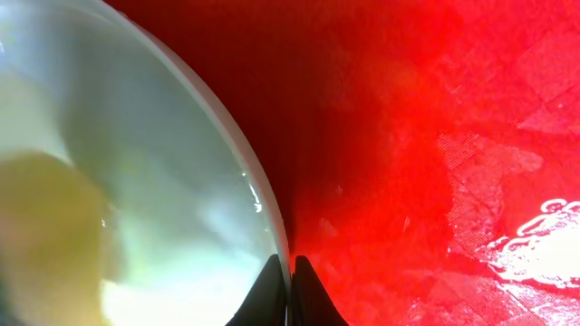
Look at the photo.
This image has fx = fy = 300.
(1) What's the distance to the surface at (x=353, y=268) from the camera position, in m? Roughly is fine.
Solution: 0.10 metres.
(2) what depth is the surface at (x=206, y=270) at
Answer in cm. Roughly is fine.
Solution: It's roughly 12 centimetres from the lens.
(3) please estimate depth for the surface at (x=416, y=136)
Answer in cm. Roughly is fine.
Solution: I'd estimate 8 centimetres.
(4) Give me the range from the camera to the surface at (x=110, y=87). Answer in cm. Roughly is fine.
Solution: The surface at (x=110, y=87) sits about 10 centimetres away.
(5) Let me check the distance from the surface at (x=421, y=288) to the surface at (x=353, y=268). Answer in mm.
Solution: Around 22 millimetres.
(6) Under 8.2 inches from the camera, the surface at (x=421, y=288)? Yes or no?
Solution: yes
